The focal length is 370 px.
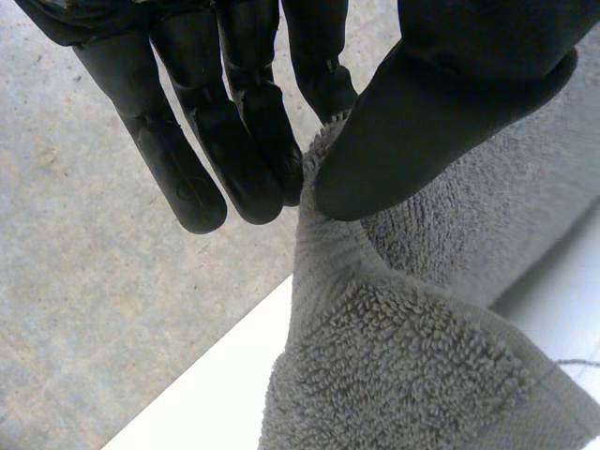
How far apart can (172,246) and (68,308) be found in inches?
7.28

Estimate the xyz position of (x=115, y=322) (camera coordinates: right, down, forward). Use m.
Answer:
(-0.304, 0.154, 0.601)

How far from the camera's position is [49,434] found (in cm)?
56.2

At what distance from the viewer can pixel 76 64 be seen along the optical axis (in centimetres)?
59.9

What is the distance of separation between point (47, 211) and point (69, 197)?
1.51 inches

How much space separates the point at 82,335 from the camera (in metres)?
0.58

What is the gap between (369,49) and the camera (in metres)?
0.80

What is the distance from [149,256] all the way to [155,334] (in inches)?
5.21

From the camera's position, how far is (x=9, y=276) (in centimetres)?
55.4

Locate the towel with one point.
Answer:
(421, 366)

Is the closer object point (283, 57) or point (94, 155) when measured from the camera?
point (94, 155)

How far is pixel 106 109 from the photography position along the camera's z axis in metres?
0.61

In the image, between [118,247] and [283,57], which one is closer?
[118,247]

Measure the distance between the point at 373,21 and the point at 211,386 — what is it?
79.4 centimetres

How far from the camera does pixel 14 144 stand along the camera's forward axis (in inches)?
22.22

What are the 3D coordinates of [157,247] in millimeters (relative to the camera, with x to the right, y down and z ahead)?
(-246, 34, 628)

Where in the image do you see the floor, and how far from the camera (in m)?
(104,300), 0.597 m

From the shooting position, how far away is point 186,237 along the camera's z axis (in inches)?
25.38
